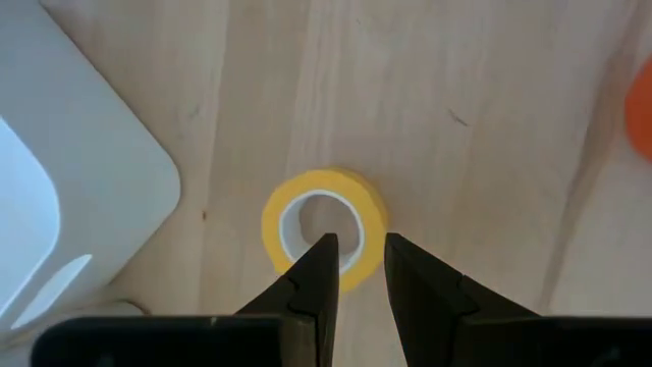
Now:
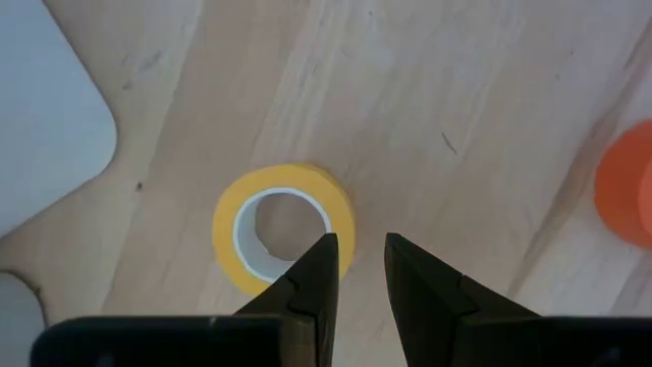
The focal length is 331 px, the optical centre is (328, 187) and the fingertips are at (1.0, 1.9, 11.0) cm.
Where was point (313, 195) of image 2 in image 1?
[341, 193]
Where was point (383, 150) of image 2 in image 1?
[397, 141]
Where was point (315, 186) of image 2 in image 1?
[341, 185]
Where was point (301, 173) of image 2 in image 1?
[327, 176]
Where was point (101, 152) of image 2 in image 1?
[169, 194]
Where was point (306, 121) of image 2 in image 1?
[324, 131]
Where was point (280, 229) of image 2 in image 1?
[320, 228]
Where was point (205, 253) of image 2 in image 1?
[263, 259]
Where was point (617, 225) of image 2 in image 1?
out of view
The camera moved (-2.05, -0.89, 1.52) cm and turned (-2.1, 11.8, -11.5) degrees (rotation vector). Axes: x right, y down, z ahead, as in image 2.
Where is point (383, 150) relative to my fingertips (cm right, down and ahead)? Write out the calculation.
In image 1: (397, 141)
Lens distortion: small
Corrected for the turn = (397, 141) rotated by (2.1, -11.8, 11.5) degrees = (337, 138)
Shift in x = 337 - 383 = -46 px
Pixels from centre = 337 - 328 = 9 px
Depth = (focal length * move right - pixels from centre * move ahead) / shift = (331 * (-2.05) - 9 * 1.52) / (-46) = (-678.55 - 13.68) / (-46) = -692.23 / (-46) = 15.0 cm
Right of the camera = (x - centre x) * depth / focal length = (383 - 328) * 15.0 / 331 = 2.5 cm
Down from the camera = (y - centre y) * depth / focal length = (150 - 187) * 15.0 / 331 = -1.7 cm
Offset = (right, down, depth) - fingertips = (2.5, -1.7, 15.0) - (1.0, 1.9, 11.0) = (1.5, -3.6, 4.0) cm
Between the fingers? no
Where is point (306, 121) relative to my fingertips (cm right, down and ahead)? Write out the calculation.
In image 1: (324, 131)
Lens distortion: small
Corrected for the turn = (324, 131) rotated by (2.1, -11.8, 11.5) degrees = (268, 111)
Shift in x = 268 - 306 = -38 px
Pixels from centre = 268 - 328 = -60 px
Depth = (focal length * move right - pixels from centre * move ahead) / shift = (331 * (-2.05) - (-60) * 1.52) / (-38) = (-678.55 - (-91.2)) / (-38) = -587.35 / (-38) = 15.5 cm
Right of the camera = (x - centre x) * depth / focal length = (306 - 328) * 15.5 / 331 = -1.0 cm
Down from the camera = (y - centre y) * depth / focal length = (121 - 187) * 15.5 / 331 = -3.1 cm
Offset = (right, down, depth) - fingertips = (-1.0, -3.1, 15.5) - (1.0, 1.9, 11.0) = (-2.0, -5.0, 4.5) cm
Between the fingers? no
